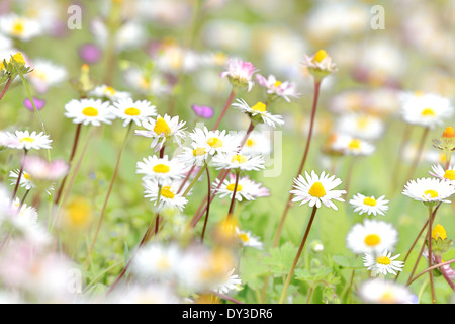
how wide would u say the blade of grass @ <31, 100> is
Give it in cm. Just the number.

0.1

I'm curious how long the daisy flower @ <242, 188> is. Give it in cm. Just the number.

2.3

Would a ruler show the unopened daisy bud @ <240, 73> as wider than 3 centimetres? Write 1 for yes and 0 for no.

0

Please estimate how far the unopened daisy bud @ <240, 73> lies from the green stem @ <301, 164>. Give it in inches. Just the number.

2.1

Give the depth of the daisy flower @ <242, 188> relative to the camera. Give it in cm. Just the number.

38.5

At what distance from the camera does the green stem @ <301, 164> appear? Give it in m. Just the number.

0.414

